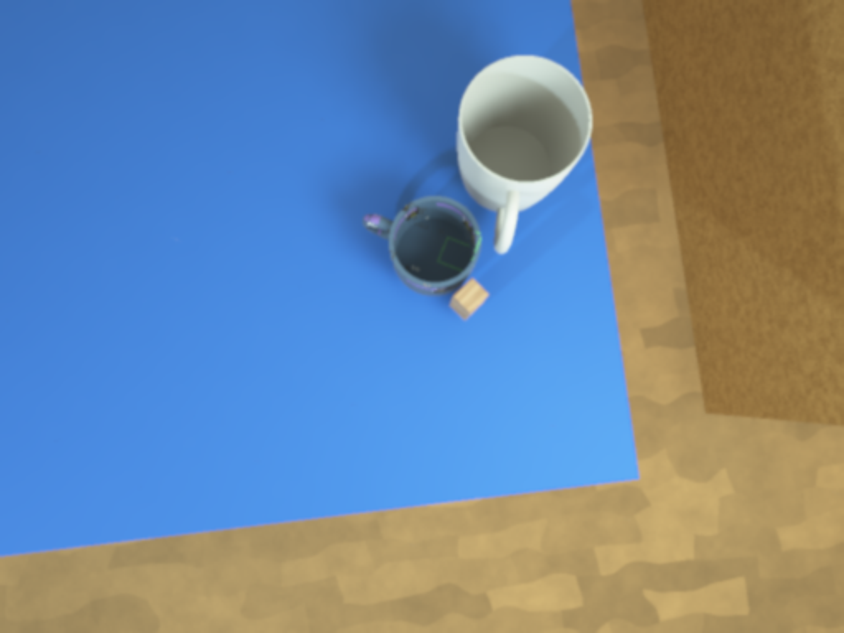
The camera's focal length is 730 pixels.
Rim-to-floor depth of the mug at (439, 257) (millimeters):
60
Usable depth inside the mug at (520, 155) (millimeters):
120
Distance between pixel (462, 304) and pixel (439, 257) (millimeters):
83
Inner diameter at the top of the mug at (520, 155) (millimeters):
94
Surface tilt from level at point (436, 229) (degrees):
0
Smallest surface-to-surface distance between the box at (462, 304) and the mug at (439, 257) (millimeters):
5
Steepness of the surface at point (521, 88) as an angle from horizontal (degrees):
87
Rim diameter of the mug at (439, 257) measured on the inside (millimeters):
67
